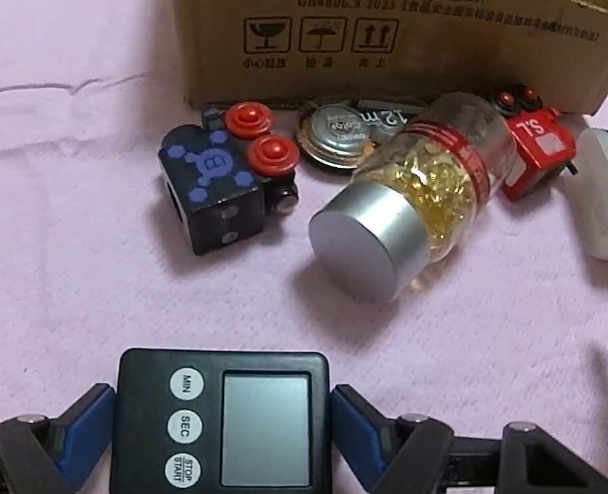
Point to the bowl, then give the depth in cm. There isn't a bowl in this view.
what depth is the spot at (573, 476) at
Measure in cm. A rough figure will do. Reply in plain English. Depth: 7 cm.
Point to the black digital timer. (221, 429)
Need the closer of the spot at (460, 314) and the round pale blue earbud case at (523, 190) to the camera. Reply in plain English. No round pale blue earbud case in view, so I can't say.
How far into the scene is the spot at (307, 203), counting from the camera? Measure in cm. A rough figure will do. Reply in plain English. I'd estimate 20 cm.
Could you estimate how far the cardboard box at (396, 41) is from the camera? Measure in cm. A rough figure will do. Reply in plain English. Estimated at 21 cm.
